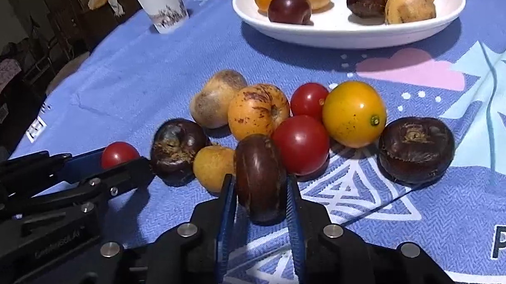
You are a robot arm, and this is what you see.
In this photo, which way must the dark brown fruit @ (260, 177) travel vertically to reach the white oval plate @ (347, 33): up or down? Up
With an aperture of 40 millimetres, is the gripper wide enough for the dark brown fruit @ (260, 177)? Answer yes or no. Yes
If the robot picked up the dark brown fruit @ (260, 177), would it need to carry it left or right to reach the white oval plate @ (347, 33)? Right
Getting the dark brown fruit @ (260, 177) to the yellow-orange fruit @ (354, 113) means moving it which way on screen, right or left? Right
